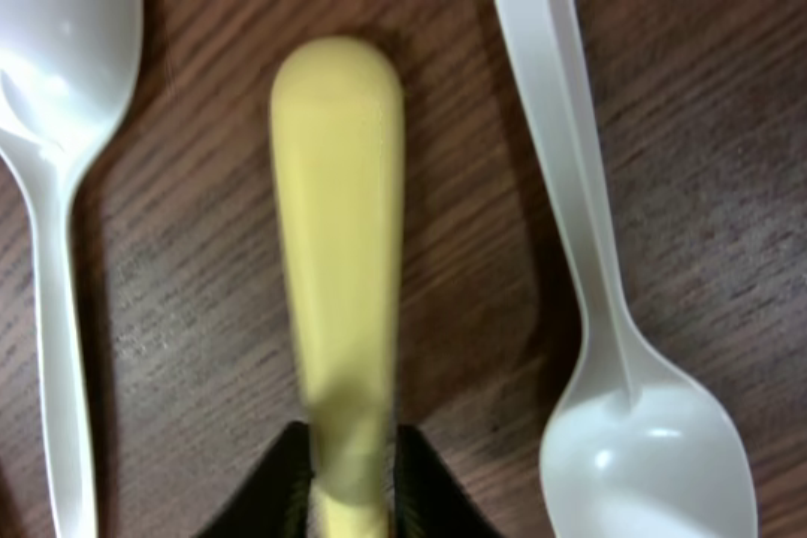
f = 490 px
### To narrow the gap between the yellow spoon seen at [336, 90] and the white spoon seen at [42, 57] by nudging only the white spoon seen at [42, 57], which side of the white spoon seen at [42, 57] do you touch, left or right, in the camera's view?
left

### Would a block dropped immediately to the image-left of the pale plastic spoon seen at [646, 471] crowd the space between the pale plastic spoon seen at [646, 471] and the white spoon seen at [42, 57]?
yes

